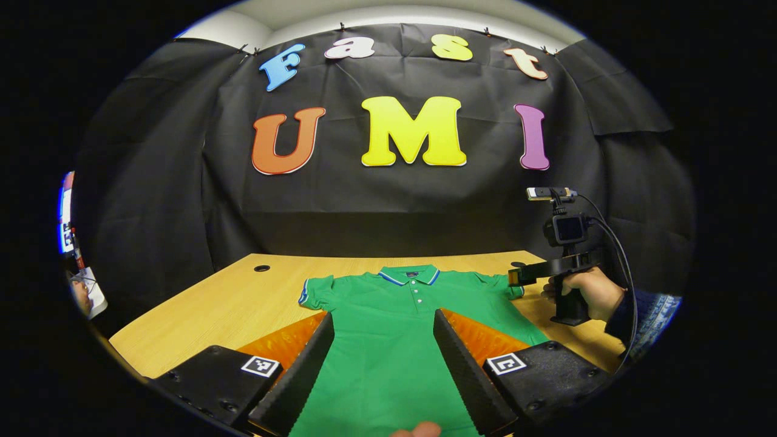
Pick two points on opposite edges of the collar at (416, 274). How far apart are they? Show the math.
Real size ≈ 15.3 cm
Edge pixels: (378, 274), (438, 274)
Apparent size = 438 - 378 = 60 px
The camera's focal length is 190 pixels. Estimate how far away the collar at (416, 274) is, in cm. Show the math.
Depth = focal length * real size / apparent size = 190 * 15.3 / 60 = 48.5 cm
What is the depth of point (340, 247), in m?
0.65
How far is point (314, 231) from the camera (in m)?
0.64
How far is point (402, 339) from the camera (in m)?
0.25
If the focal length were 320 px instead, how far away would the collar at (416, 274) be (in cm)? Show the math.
Depth = focal length * real size / apparent size = 320 * 15.3 / 60 = 81.6 cm
